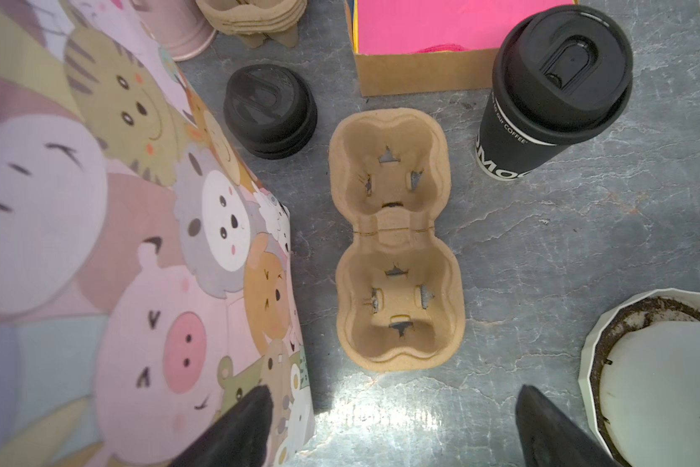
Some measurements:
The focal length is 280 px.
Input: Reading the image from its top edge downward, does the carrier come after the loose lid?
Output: yes
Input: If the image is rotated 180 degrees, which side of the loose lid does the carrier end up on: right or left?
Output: left
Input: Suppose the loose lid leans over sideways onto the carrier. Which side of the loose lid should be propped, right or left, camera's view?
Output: right
